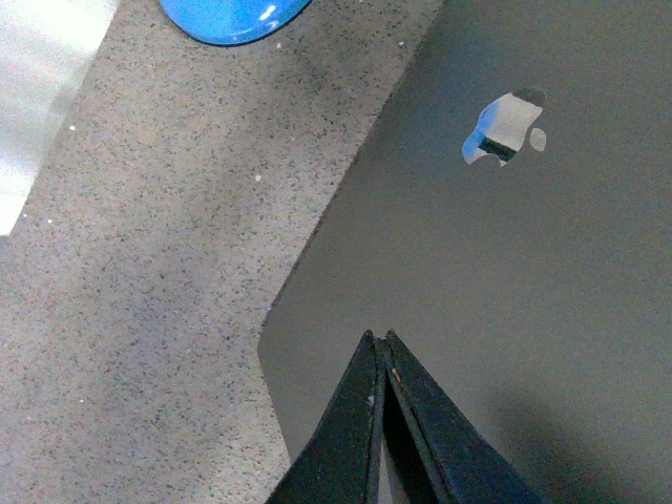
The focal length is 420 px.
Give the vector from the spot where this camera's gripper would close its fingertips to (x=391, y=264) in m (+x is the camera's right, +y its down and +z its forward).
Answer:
(0.021, -0.018, 0.122)

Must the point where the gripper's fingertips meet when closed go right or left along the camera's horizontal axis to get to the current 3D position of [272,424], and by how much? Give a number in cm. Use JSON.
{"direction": "left", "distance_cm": 4.6}

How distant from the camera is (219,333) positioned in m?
0.262

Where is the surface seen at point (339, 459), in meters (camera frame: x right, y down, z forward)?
(0.001, 0.030, 0.062)

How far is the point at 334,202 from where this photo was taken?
0.241 m

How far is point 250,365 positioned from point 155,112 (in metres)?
0.189

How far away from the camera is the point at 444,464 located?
62 millimetres

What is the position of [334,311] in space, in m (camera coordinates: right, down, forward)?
(-0.001, 0.029, 0.233)

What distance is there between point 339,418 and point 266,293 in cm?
19.0

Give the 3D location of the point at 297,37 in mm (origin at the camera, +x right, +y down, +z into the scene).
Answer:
(-24, -139, 263)

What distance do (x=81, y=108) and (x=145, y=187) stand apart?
0.311 feet

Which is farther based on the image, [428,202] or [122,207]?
[122,207]

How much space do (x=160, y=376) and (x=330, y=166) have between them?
0.175m

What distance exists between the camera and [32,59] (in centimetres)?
29.3

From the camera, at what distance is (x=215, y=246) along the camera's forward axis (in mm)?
269

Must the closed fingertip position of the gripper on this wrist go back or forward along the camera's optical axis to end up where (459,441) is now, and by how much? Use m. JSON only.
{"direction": "back", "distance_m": 0.036}

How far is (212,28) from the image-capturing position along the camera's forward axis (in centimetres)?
27.2

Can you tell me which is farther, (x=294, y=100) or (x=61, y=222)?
(x=61, y=222)

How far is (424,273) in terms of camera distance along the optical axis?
214 millimetres

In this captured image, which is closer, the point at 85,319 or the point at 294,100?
the point at 294,100

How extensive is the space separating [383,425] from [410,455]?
0.012 metres

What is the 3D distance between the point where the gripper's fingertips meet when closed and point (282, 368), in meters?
0.151

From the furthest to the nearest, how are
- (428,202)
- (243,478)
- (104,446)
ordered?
1. (104,446)
2. (243,478)
3. (428,202)

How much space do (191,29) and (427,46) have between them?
0.160 m

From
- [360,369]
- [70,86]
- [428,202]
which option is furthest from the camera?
[70,86]

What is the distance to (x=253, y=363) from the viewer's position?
0.253 metres

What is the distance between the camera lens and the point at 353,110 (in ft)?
0.809
